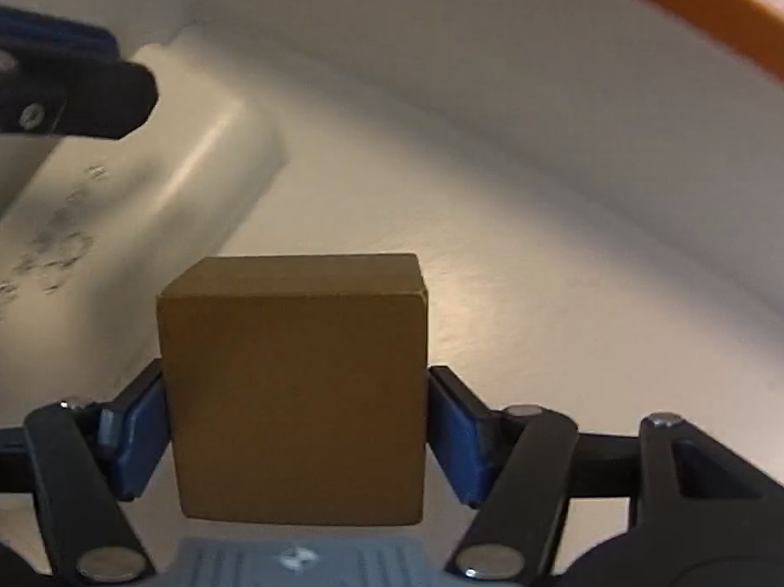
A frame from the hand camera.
The brown box @ (296, 386) sits, compared with the white case @ (149, 208), to the right in the photo.
Vertical direction of the white case @ (149, 208) from the brown box @ (296, 386) in the frame: up
versus the white case @ (149, 208), the brown box @ (296, 386) in camera depth: closer
